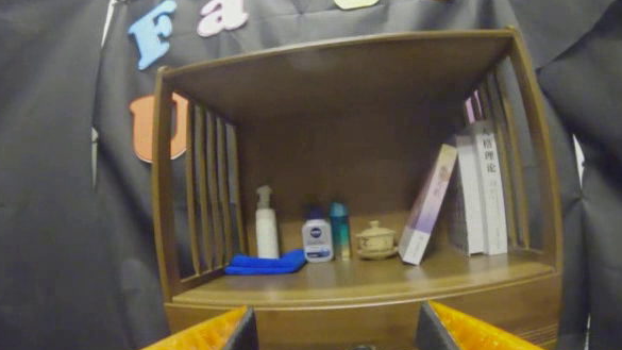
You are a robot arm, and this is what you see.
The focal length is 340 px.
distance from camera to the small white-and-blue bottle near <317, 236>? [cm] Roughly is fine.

71 centimetres

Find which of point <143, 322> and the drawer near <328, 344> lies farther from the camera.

point <143, 322>

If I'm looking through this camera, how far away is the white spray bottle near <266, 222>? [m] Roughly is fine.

0.73 metres

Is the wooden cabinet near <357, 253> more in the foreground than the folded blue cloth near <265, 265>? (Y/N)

N

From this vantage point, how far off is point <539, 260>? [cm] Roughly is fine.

39 centimetres

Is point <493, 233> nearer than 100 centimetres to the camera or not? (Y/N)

Y

